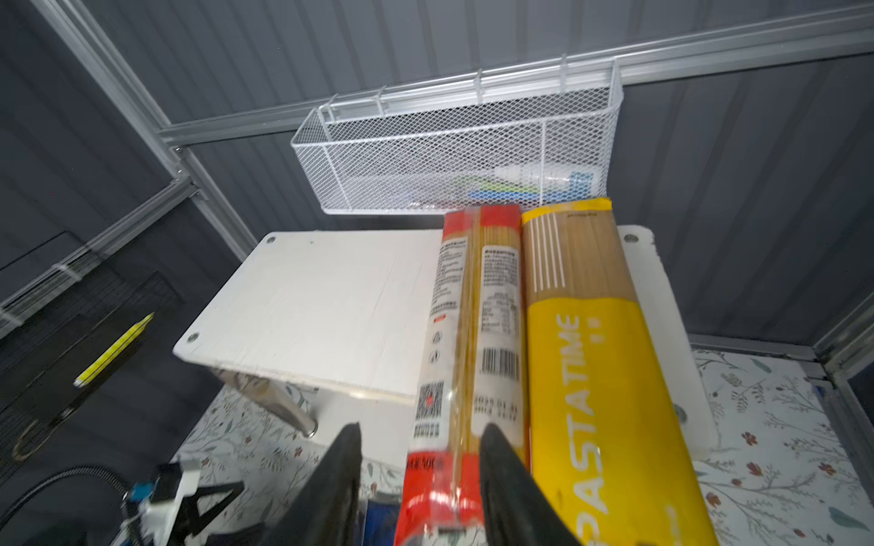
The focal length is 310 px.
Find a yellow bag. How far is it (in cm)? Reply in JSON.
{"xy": [591, 354], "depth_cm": 20.8}
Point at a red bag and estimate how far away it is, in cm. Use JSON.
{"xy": [472, 331], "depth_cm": 23.9}
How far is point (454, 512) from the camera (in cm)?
17.2
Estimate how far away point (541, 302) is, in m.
0.248
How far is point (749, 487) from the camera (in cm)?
41.2
